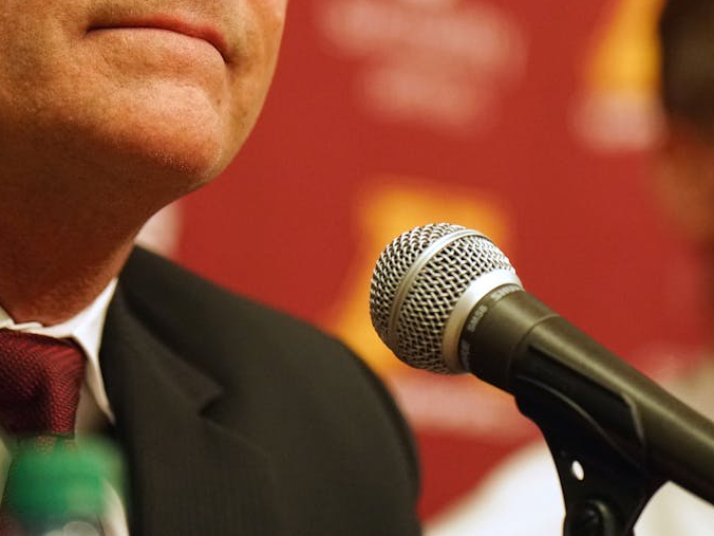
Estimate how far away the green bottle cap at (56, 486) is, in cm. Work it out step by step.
Opposite edges: (4, 487), (123, 487)
Physical size: about 4.1 cm
Size in the image = 123 - 4 = 119 px
Focal length: about 7660 px
Distance from the camera = focal length * physical size / size in the image = 7660 * 4.1 / 119 = 263.9 cm
